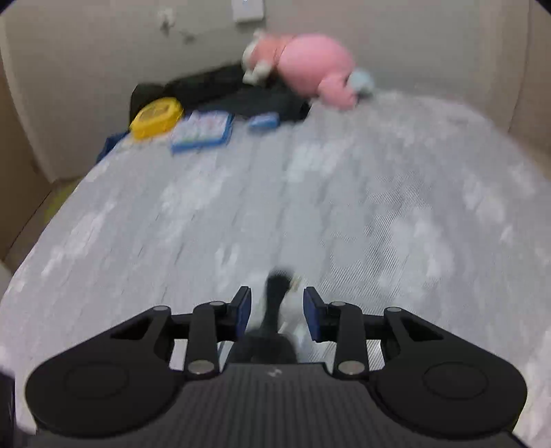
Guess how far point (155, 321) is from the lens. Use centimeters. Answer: 7.8 centimeters
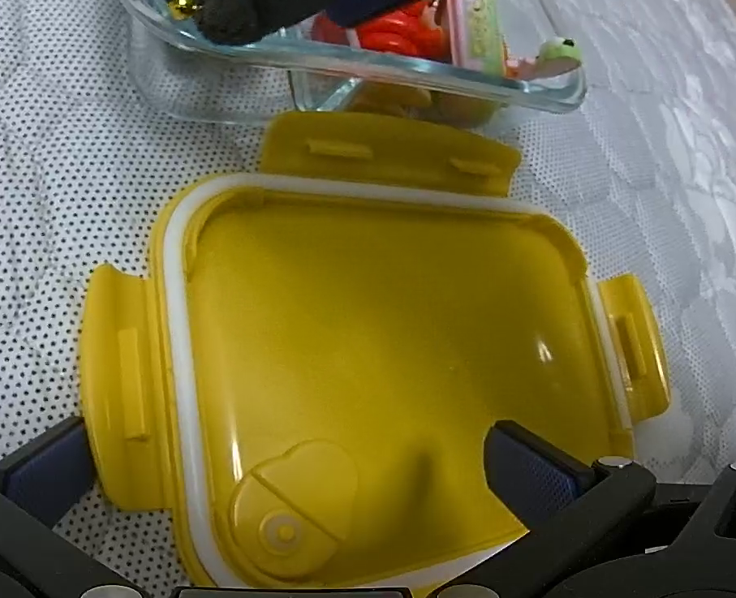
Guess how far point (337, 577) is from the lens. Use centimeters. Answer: 16.4 centimeters
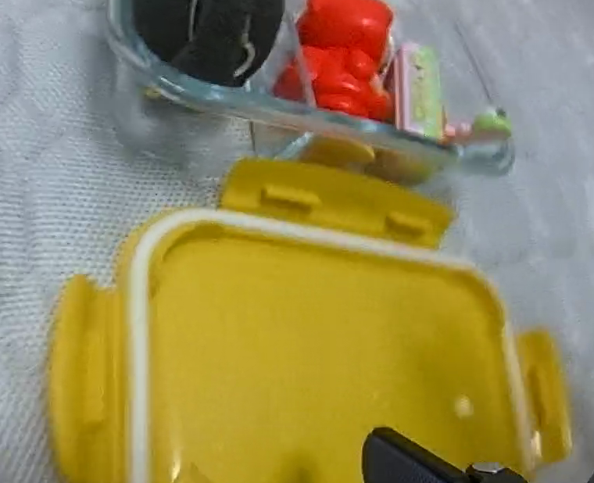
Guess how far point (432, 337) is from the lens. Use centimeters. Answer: 25.7 centimeters
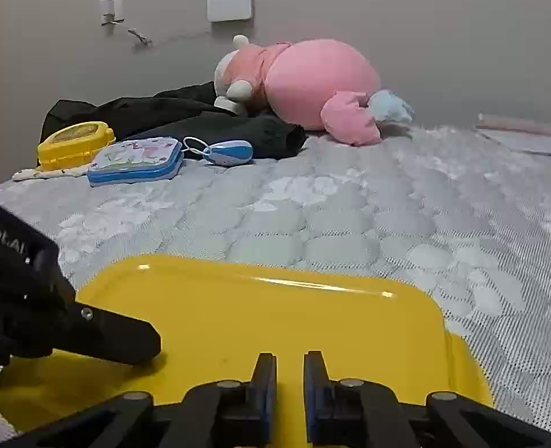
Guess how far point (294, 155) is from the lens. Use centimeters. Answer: 77.3 centimeters
